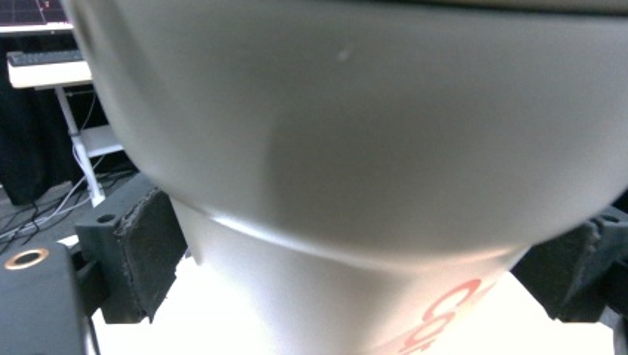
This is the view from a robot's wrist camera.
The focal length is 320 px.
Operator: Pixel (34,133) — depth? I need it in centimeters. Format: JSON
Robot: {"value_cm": 152.5}
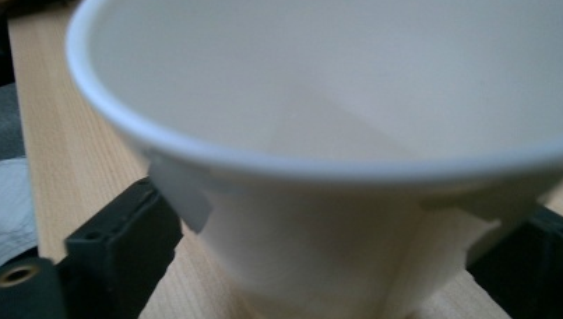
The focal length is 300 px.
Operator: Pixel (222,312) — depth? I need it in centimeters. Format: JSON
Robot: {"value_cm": 11.2}
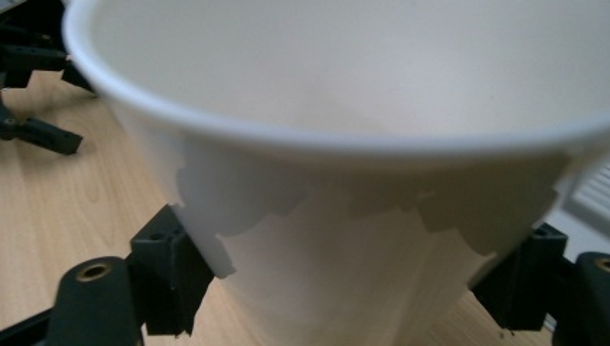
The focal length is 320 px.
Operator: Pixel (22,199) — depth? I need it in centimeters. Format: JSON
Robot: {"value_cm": 25.0}
